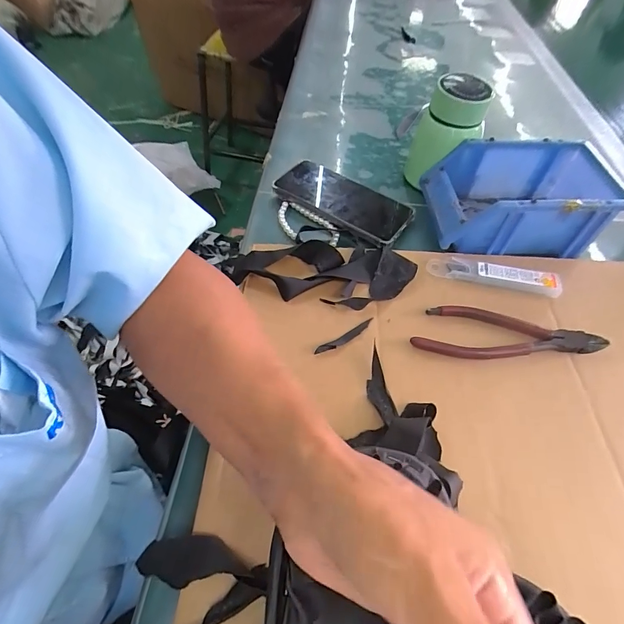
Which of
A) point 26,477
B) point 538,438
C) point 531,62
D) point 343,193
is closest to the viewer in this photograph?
point 26,477

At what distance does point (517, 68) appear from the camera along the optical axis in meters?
0.760

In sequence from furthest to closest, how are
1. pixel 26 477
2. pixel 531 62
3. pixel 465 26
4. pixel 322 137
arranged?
pixel 465 26 → pixel 531 62 → pixel 322 137 → pixel 26 477

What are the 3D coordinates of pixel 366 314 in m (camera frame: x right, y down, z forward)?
(0.051, 0.002, 0.340)

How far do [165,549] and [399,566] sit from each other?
174mm

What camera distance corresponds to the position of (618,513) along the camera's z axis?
0.842 ft

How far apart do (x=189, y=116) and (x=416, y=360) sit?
2.644 metres

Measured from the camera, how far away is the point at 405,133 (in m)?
0.561

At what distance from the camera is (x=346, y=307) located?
344 millimetres

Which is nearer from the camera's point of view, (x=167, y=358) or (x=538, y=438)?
(x=167, y=358)

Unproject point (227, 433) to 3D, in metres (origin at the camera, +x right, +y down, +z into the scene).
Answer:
(-0.044, 0.063, 0.190)

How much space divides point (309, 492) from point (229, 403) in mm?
63

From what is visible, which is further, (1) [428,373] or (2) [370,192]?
(2) [370,192]

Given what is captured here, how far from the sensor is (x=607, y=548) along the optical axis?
24.5 centimetres

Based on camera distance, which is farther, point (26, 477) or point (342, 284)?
point (342, 284)

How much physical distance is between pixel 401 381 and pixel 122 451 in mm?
293

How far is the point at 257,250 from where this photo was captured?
386 mm

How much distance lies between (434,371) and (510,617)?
7.35 inches

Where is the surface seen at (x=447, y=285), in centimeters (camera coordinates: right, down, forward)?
(13.7, -2.7, 36.8)

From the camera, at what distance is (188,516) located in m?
0.253

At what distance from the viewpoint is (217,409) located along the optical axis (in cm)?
19.5

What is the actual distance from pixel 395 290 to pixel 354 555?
26.0cm

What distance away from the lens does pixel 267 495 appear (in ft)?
0.549
